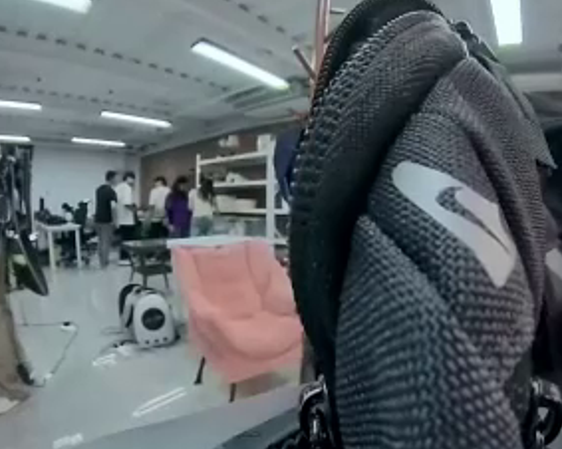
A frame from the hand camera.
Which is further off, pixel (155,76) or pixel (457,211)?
The farther one is pixel (155,76).

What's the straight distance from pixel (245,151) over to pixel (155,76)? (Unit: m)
roughly 1.69 m

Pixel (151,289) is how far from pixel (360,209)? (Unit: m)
Roughly 2.97 m in a straight line.

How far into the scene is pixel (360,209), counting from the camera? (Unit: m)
I'd say 0.06 m.

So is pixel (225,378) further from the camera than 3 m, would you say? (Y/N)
N

